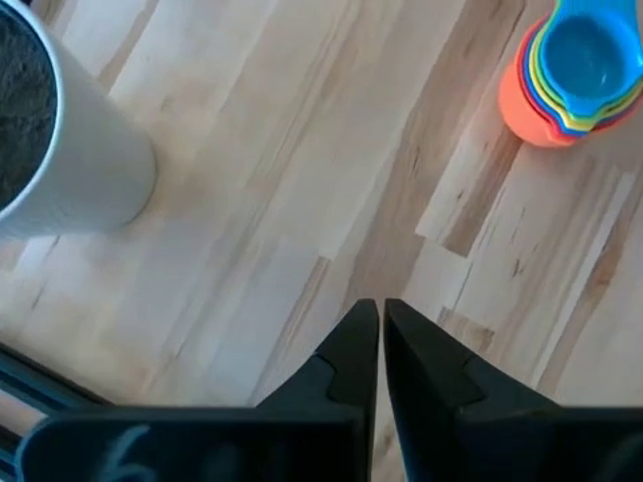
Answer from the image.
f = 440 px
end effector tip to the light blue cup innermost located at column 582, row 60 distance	24.7 centimeters
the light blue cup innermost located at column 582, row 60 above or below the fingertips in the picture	above
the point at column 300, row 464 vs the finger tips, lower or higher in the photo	lower
